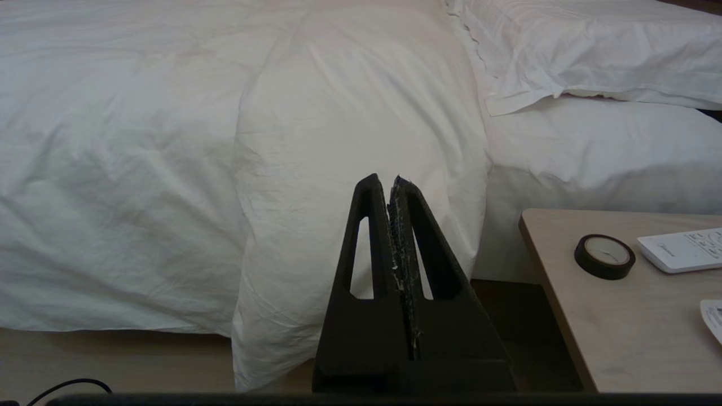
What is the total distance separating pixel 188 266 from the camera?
57.8 cm

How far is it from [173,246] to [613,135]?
670 mm

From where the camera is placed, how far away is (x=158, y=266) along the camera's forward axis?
58.7 centimetres

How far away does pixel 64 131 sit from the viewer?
1.811 feet

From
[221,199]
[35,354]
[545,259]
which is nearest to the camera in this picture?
[545,259]

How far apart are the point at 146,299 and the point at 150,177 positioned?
0.716 ft

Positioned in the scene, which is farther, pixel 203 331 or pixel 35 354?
pixel 35 354

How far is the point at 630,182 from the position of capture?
49.7 centimetres

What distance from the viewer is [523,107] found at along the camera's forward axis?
550 millimetres

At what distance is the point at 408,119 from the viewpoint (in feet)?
1.496

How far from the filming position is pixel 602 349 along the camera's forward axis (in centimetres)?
32.5

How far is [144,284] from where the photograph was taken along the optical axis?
23.72 inches

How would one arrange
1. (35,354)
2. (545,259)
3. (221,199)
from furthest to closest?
(35,354)
(221,199)
(545,259)

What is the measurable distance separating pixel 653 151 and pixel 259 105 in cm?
53.5

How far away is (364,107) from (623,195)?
1.241 feet

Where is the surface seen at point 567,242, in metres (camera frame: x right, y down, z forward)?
(0.246, 0.046, 0.436)

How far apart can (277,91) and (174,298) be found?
38.8cm

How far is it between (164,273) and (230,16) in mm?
785

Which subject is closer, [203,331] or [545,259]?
[545,259]

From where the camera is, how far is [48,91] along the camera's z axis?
58.7cm

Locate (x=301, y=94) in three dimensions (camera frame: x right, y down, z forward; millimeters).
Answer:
(-79, -142, 477)

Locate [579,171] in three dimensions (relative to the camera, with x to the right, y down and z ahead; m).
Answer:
(0.296, -0.045, 0.496)
